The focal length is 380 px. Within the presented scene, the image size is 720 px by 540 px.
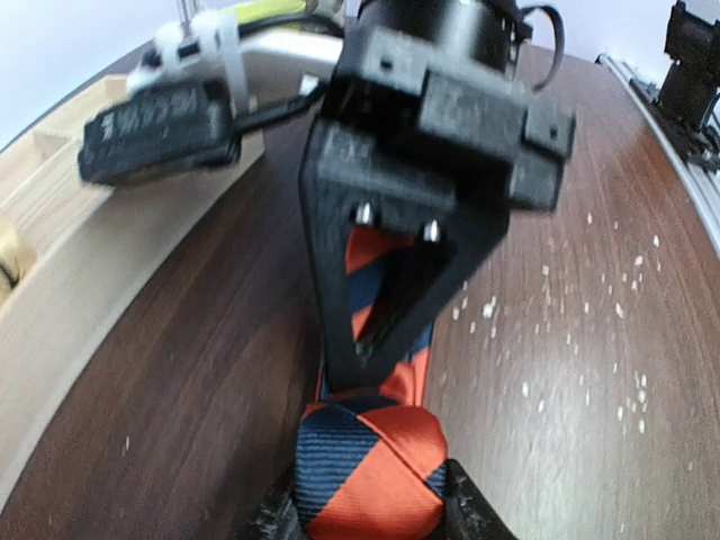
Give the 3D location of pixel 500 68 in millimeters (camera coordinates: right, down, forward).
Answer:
(42, -69, 105)

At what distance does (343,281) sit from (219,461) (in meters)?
0.083

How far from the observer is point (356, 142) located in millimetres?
99

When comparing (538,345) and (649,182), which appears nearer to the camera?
(538,345)

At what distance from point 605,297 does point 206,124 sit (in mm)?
196

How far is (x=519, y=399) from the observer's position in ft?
0.464

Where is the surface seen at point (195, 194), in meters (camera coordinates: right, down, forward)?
(-0.095, -0.048, 0.187)

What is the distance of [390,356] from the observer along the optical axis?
128 mm

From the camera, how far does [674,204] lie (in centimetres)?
22.9

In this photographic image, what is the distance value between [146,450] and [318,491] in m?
0.096

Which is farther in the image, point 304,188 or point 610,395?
point 610,395

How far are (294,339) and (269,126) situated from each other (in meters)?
0.086

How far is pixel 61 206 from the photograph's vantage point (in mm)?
170

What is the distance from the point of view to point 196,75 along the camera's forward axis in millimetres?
93

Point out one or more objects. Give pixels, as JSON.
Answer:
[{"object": "tie", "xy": [366, 467]}]

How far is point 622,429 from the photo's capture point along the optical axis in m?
0.131

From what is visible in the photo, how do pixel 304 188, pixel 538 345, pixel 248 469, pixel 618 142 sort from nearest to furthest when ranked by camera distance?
pixel 304 188
pixel 248 469
pixel 538 345
pixel 618 142

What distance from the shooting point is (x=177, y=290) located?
0.553ft
